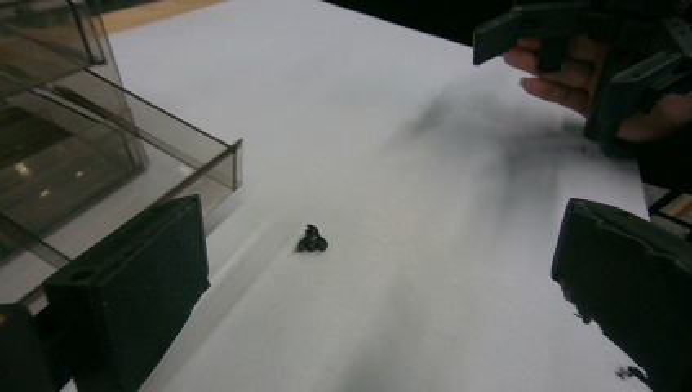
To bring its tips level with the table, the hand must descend 79 millimeters.
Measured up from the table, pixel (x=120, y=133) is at 38 millimeters.
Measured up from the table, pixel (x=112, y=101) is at 55 millimeters.
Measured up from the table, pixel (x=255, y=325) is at 0 millimeters.
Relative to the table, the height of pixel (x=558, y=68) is 67 millimeters.
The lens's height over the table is 162 millimeters.
